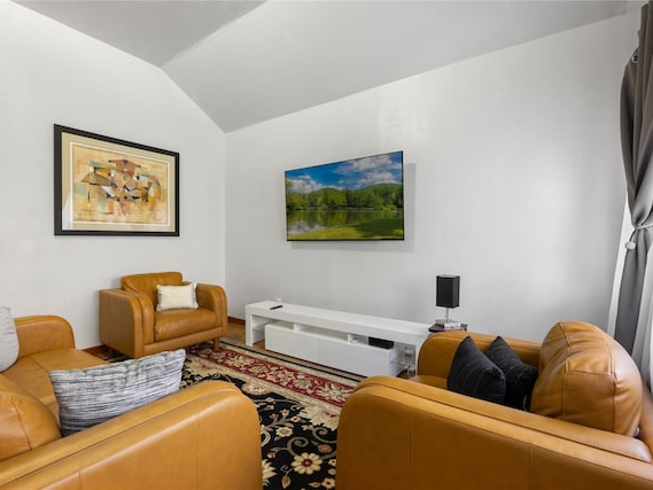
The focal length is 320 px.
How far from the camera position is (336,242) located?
3.74m

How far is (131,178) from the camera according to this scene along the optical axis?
3679 millimetres

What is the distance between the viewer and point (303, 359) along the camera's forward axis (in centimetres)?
325

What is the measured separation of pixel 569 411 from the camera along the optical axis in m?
1.00

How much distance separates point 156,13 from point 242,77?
99 centimetres

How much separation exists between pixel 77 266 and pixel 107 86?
199 centimetres

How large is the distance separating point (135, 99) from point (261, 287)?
2749mm

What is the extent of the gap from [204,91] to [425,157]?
291cm

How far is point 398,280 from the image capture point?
331 centimetres

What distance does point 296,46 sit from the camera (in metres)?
3.21

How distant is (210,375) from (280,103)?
3.16 meters

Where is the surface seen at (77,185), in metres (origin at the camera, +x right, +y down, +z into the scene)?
(-2.58, -0.62, 3.24)

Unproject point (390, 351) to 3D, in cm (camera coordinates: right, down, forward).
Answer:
(55, 93, 279)

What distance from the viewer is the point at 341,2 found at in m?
2.71

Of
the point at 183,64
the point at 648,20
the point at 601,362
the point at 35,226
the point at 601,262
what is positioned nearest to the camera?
the point at 601,362

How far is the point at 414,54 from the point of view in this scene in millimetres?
2986

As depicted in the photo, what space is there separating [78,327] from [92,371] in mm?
2892

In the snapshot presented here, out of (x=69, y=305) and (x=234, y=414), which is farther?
(x=69, y=305)

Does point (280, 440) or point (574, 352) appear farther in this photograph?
point (280, 440)

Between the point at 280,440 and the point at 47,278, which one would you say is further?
the point at 47,278

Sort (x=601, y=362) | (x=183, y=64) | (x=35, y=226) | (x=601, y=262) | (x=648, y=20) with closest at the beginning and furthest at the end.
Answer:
(x=601, y=362), (x=648, y=20), (x=601, y=262), (x=35, y=226), (x=183, y=64)

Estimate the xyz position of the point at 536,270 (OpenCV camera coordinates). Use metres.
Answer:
(1.72, 0.21, 2.67)

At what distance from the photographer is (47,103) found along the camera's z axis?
3.04m
